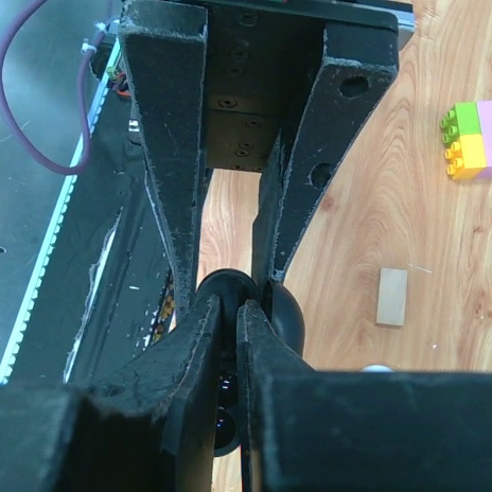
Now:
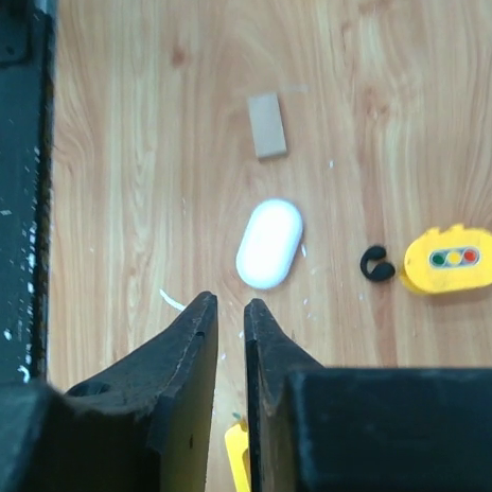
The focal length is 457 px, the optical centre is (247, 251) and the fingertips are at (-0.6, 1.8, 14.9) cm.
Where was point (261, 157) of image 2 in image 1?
[379, 323]
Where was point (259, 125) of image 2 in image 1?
[386, 294]
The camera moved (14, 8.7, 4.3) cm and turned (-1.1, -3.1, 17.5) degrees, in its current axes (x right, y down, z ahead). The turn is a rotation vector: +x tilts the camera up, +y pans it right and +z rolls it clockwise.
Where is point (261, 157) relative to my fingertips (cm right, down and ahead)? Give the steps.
Same point in image 1: (379, 323)
Lens distortion: small
Corrected for the turn = (379, 323) rotated by (1.1, 3.1, -17.5) degrees = (420, 268)
Shift in x = 420 − 261 = 159 px
Pixels from centre = 420 − 247 = 173 px
Depth = (focal length × move right − pixels from centre × move ahead) ÷ shift = (457 × 14 − 173 × 4.3) ÷ 159 = (6398 − 743.9) ÷ 159 = 5654.1 ÷ 159 = 35.6 cm
Right of the camera = (x − centre x) × depth ÷ focal length = (261 − 247) × 35.6 ÷ 457 = 1.1 cm
Down from the camera = (y − centre y) × depth ÷ focal length = (157 − 251) × 35.6 ÷ 457 = -7.3 cm
From the fingertips = (right, down, depth) − fingertips = (1.1, -7.3, 35.6) − (-0.6, 1.8, 14.9) = (1.7, -9.1, 20.7) cm
Would closing now pinch that exact spot? no
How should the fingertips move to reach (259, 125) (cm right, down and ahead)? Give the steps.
Same point in image 1: (386, 294)
Lens distortion: small
Corrected for the turn = (386, 294) rotated by (1.1, 3.1, -17.5) degrees = (418, 238)
Shift in x = 418 − 259 = 159 px
Pixels from centre = 418 − 247 = 171 px
Depth = (focal length × move right − pixels from centre × move ahead) ÷ shift = (457 × 14 − 171 × 4.3) ÷ 159 = (6398 − 735.3) ÷ 159 = 5662.7 ÷ 159 = 35.6 cm
Right of the camera = (x − centre x) × depth ÷ focal length = (259 − 247) × 35.6 ÷ 457 = 0.9 cm
Down from the camera = (y − centre y) × depth ÷ focal length = (125 − 251) × 35.6 ÷ 457 = -9.8 cm
From the fingertips = (right, down, depth) − fingertips = (0.9, -9.8, 35.6) − (-0.6, 1.8, 14.9) = (1.5, -11.6, 20.7) cm
Would closing now pinch that exact spot? no
